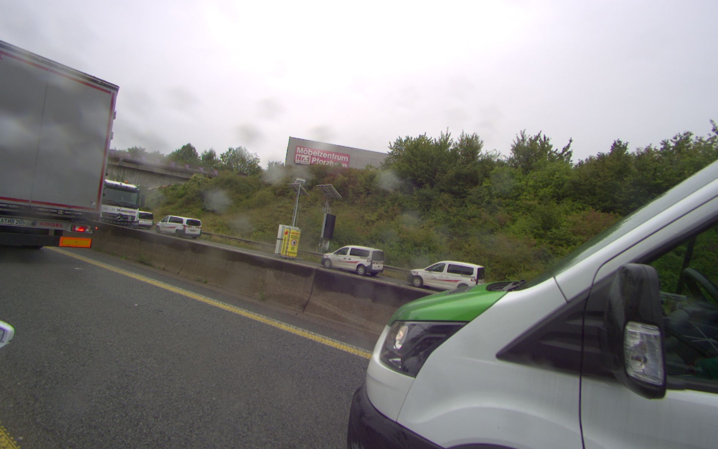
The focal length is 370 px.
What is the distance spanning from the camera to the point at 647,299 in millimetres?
1145

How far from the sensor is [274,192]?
50.6 m

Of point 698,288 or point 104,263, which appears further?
point 104,263

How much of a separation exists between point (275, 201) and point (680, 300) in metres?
49.0

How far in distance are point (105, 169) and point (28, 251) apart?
11.1ft

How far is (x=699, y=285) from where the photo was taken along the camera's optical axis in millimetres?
1151

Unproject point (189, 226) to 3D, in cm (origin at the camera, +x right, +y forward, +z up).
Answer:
(-1590, 3431, 71)

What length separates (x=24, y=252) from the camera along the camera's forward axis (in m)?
8.94

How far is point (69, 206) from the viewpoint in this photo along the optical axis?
766cm

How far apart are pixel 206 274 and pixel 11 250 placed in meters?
4.94

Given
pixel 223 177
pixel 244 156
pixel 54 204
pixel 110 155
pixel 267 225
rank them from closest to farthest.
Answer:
pixel 54 204, pixel 110 155, pixel 267 225, pixel 223 177, pixel 244 156

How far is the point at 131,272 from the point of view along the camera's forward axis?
8.31 m

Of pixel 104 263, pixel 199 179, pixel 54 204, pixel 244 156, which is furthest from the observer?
pixel 244 156

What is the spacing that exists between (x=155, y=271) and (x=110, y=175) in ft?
10.9

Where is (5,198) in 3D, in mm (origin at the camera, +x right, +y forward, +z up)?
(-6560, 6824, 639)

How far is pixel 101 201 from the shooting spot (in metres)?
8.16

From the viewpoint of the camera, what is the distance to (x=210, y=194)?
48.6 metres

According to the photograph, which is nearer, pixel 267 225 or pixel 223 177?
pixel 267 225

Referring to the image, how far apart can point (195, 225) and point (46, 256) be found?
27012 millimetres

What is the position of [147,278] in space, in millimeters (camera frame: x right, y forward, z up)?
(-4504, 7816, -901)

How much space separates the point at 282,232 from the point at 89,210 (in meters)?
21.0

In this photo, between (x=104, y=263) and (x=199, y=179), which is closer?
(x=104, y=263)

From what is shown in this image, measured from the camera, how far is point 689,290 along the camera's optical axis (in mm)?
1118
